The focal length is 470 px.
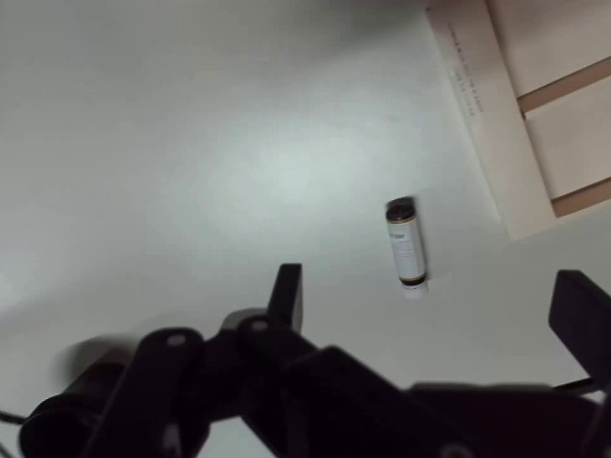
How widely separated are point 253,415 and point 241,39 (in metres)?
0.314

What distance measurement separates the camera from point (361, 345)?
497 mm

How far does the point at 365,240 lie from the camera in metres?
0.434

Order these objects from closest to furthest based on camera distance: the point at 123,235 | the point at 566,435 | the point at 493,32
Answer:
the point at 566,435
the point at 493,32
the point at 123,235

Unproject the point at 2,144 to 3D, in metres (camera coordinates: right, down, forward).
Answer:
(-0.270, -0.075, 0.442)

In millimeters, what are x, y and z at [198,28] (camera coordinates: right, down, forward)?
(-81, -153, 365)

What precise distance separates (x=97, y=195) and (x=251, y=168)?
0.502 ft

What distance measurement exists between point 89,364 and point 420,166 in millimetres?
445

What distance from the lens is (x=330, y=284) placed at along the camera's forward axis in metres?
0.464

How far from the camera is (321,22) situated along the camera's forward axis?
0.346 meters

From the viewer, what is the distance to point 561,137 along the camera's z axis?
13.80 inches

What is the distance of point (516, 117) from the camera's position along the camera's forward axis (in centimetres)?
35.5

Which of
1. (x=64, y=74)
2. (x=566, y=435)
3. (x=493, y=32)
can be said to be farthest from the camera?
(x=64, y=74)

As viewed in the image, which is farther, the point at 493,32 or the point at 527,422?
the point at 493,32

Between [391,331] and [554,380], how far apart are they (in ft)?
0.609

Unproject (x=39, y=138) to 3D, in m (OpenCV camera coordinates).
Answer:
(-0.234, -0.080, 0.434)

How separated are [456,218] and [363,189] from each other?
0.087 metres

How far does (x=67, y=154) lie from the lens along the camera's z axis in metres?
0.438

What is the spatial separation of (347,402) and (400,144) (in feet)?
1.066

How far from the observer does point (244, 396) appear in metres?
0.118

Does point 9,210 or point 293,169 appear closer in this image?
point 293,169

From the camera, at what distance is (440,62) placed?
34.6 cm

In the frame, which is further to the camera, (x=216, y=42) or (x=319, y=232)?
(x=319, y=232)
